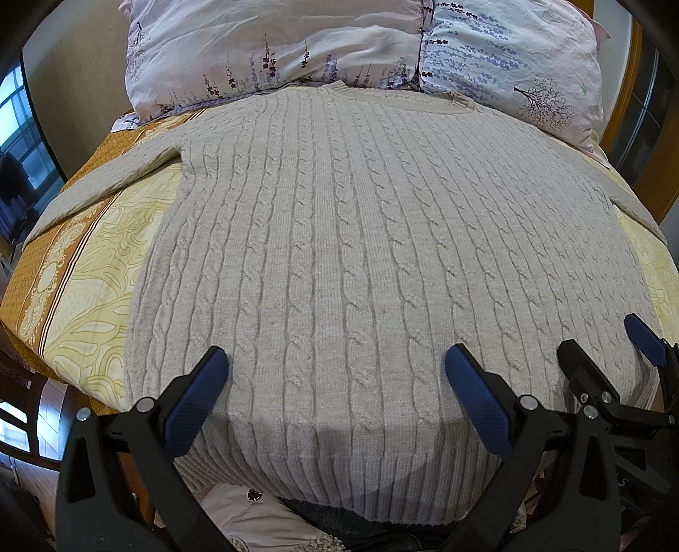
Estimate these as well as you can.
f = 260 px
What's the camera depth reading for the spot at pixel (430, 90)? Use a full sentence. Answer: The image puts the spot at pixel (430, 90) at a depth of 31.1 cm.
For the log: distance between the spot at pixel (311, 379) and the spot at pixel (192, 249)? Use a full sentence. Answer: The spot at pixel (192, 249) lies at a distance from the spot at pixel (311, 379) of about 10.6 cm.
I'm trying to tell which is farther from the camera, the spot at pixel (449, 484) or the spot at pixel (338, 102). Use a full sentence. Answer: Ranking the spot at pixel (449, 484) and the spot at pixel (338, 102) by depth, the farther comes out as the spot at pixel (338, 102).
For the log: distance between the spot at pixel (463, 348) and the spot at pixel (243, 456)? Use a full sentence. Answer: Measured in 3D, the distance from the spot at pixel (463, 348) to the spot at pixel (243, 456) is 10.6 cm.
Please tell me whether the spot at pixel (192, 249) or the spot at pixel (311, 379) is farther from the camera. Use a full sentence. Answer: In terms of distance to the camera, between the spot at pixel (192, 249) and the spot at pixel (311, 379) the larger belongs to the spot at pixel (192, 249).
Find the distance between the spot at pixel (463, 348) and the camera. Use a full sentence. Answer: Along the camera's viewing axis, the spot at pixel (463, 348) is 10.0 cm out.
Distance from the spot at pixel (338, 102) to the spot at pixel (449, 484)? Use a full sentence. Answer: From the spot at pixel (449, 484) to the spot at pixel (338, 102) it is 36.4 cm.
